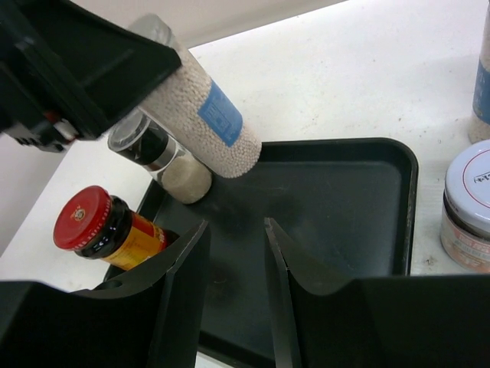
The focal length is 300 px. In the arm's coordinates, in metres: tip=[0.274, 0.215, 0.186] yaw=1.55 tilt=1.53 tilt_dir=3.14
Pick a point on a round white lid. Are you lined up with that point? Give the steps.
Round white lid: pixel (468, 172)
Where the gripper would land if lowered vertically: (328, 308)
Offset right in the image ≈ 0.120 m
Offset up in the image ≈ 0.041 m
Image right, in the arm's axes = (cos(yaw), sin(yaw)) = (cos(1.55), sin(1.55)) = (0.021, 1.000)
Image up, in the arm's axes = (-sin(yaw), cos(yaw)) = (-1.000, 0.021)
Move = offset right × image right + offset up × image up = 0.120 × (0.021, 1.000) + 0.041 × (-1.000, 0.021) = (-0.038, 0.121) m
Target = tip + move = (0.274, 0.215) + (-0.038, 0.121) = (0.236, 0.336) m
Length of the move = √((-0.038)² + 0.121²) = 0.127 m
Lined up (within 0.02 m)? 0.127 ≥ 0.02, so no
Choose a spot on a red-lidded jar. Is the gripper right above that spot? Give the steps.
Red-lidded jar: pixel (97, 226)
Where the gripper would land if lowered vertically: (328, 308)
Offset right in the image ≈ -0.161 m
Offset up in the image ≈ 0.061 m
Image right, in the arm's axes = (cos(yaw), sin(yaw)) = (cos(1.55), sin(1.55)) = (0.021, 1.000)
Image up, in the arm's axes = (-sin(yaw), cos(yaw)) = (-1.000, 0.021)
Move = offset right × image right + offset up × image up = -0.161 × (0.021, 1.000) + 0.061 × (-1.000, 0.021) = (-0.064, -0.160) m
Target = tip + move = (0.274, 0.215) + (-0.064, -0.160) = (0.210, 0.055) m
Length of the move = √((-0.064)² + (-0.160)²) = 0.172 m
Lined up (within 0.02 m)? 0.172 ≥ 0.02, so no
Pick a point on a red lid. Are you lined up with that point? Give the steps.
Red lid: pixel (82, 218)
Where the gripper would land if lowered vertically: (328, 308)
Offset right in the image ≈ -0.179 m
Offset up in the image ≈ 0.070 m
Image right, in the arm's axes = (cos(yaw), sin(yaw)) = (cos(1.55), sin(1.55)) = (0.021, 1.000)
Image up, in the arm's axes = (-sin(yaw), cos(yaw)) = (-1.000, 0.021)
Move = offset right × image right + offset up × image up = -0.179 × (0.021, 1.000) + 0.070 × (-1.000, 0.021) = (-0.074, -0.178) m
Target = tip + move = (0.274, 0.215) + (-0.074, -0.178) = (0.200, 0.037) m
Length of the move = √((-0.074)² + (-0.178)²) = 0.193 m
Lined up (within 0.02 m)? 0.193 ≥ 0.02, so no
